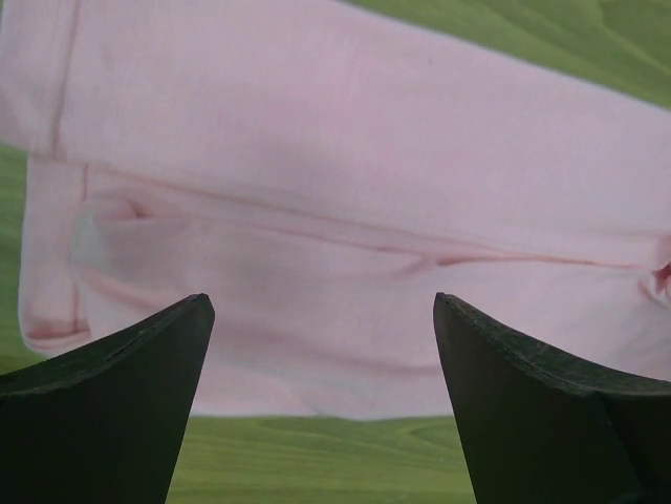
1. How far should the hand move laterally to line up with the pink fabric at (x=320, y=165)?
3 millimetres to the left.
2. Would the pink fabric at (x=320, y=165) remain out ahead of the end effector after it moves 40 millimetres forward?
Yes.
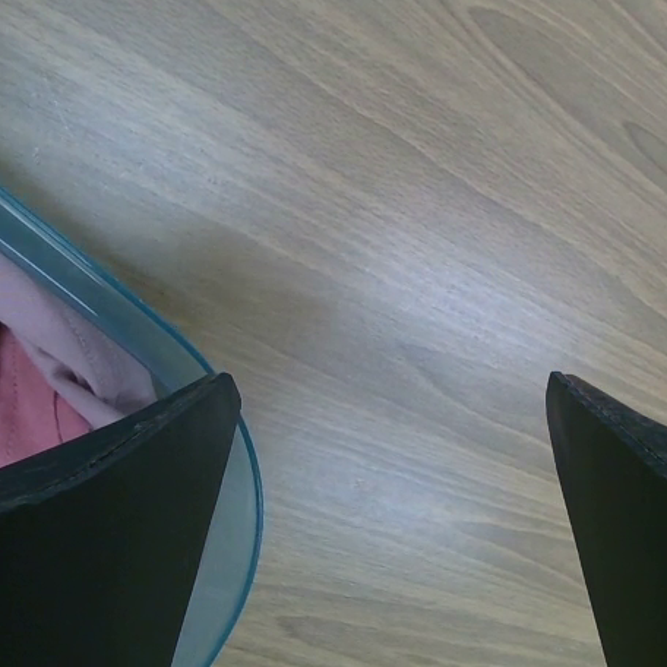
3. How far should the hand move laterally to line up with the fabric at (x=34, y=378)?
104 millimetres to the left.
4. Would the fabric at (x=34, y=378) remain out ahead of the end effector after it moves 20 millimetres forward?
No.
